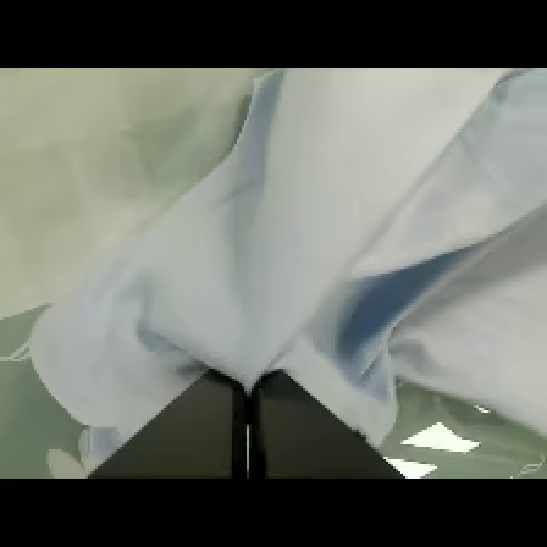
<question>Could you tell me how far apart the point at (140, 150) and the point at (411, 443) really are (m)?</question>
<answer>0.264 meters</answer>
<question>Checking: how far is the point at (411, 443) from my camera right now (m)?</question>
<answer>0.405 meters</answer>
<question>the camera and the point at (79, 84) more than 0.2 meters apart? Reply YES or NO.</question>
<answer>YES</answer>
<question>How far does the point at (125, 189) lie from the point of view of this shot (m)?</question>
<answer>0.326 meters</answer>
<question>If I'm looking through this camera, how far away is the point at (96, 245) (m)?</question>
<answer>0.320 meters</answer>
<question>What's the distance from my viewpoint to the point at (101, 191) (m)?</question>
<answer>0.321 meters</answer>
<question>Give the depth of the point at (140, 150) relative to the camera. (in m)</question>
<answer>0.329 meters</answer>
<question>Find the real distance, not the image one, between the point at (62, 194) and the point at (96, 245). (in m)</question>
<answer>0.032 meters</answer>
